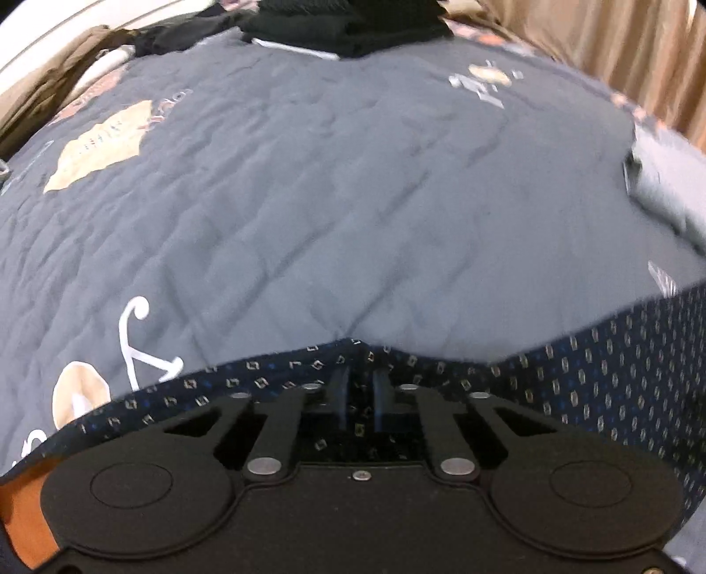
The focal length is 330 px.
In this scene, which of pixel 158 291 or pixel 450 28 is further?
pixel 450 28

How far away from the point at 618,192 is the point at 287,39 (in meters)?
0.529

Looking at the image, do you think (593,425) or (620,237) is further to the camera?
(620,237)

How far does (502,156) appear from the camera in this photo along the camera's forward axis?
22.9cm

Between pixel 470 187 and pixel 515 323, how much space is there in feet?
0.332

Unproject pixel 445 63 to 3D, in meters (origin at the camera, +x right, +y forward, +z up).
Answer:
(0.110, 0.353, 0.303)

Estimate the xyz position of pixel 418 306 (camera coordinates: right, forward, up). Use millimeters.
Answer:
(28, 164, -7)

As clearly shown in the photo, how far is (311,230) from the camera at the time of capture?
0.632ft

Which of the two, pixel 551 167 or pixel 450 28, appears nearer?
pixel 551 167

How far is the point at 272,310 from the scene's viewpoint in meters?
0.167

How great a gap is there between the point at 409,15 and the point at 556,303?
48.4cm

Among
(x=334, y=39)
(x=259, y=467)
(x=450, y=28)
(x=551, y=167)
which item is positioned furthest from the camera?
(x=450, y=28)

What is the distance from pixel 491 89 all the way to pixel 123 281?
0.399 m

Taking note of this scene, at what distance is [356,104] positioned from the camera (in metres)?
0.280

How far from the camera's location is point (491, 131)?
248 mm

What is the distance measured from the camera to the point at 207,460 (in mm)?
55

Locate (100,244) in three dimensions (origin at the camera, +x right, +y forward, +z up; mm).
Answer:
(-214, 206, 39)

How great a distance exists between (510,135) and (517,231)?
0.405 ft

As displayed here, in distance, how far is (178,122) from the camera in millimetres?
303

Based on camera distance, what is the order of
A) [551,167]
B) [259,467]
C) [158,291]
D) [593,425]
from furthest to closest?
[551,167] > [158,291] > [593,425] > [259,467]

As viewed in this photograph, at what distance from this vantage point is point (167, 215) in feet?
0.695

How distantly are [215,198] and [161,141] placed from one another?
163 millimetres

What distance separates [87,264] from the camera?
19.5 cm
